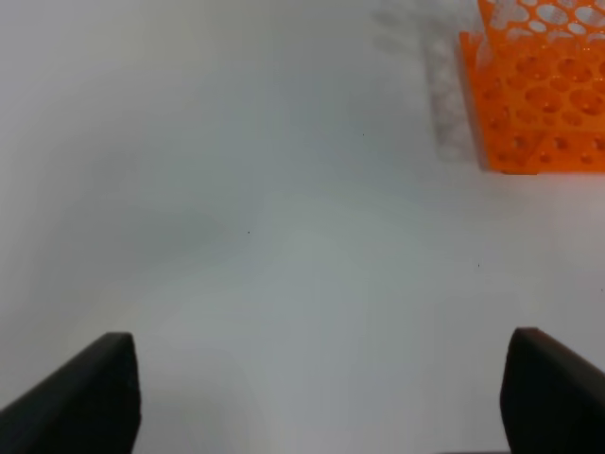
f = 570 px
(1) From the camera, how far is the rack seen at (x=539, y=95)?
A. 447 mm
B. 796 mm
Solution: A
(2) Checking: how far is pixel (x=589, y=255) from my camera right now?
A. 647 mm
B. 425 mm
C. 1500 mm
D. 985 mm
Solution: B
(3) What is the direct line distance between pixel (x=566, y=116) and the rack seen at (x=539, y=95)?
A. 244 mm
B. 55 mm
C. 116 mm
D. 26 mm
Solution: D
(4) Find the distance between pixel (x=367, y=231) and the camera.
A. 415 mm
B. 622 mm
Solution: A
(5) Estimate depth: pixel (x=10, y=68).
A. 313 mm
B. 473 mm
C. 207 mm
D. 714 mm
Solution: B
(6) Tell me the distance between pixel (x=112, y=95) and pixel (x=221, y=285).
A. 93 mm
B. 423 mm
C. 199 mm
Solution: C
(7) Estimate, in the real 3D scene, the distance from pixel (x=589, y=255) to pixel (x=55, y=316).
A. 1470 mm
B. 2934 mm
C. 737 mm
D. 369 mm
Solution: D
